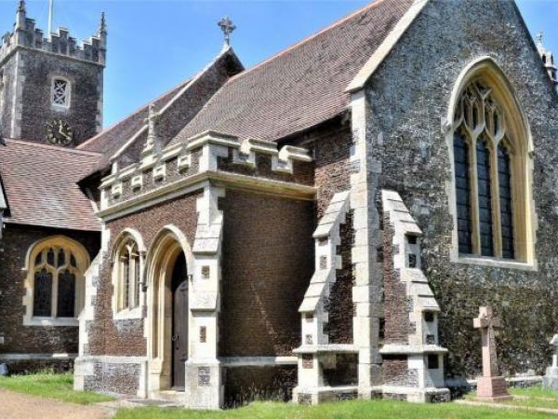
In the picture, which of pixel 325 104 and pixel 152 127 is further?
pixel 152 127

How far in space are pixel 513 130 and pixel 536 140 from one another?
66cm

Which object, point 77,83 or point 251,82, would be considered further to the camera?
point 77,83

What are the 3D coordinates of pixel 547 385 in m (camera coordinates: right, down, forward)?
(5.87, 3.83, 16.63)

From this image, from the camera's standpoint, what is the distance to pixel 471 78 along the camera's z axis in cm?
1768

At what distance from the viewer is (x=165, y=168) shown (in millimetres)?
15802

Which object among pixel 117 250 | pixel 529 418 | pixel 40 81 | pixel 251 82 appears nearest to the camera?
pixel 529 418

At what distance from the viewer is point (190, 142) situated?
14941mm

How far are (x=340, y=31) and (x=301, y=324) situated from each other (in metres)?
9.42

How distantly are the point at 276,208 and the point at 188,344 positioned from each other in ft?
10.8

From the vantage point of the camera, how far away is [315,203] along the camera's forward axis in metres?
16.0

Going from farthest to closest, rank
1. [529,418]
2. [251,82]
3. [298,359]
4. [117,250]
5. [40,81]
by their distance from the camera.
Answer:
[40,81] > [251,82] > [117,250] > [298,359] > [529,418]

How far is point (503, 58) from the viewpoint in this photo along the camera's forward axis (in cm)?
1834

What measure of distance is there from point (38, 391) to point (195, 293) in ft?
17.4

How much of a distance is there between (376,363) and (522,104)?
26.0ft

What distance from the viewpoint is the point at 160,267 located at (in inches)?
628

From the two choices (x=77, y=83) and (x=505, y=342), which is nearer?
(x=505, y=342)

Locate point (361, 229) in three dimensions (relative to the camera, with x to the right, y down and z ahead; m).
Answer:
(1.62, 0.39, 14.86)

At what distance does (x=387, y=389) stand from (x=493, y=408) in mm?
2148

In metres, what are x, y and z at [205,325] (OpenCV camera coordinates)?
(-1.34, 2.10, 13.65)

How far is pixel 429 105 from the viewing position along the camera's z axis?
1651 centimetres

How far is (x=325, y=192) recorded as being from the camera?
15.8 meters

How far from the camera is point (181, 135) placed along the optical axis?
2282 cm
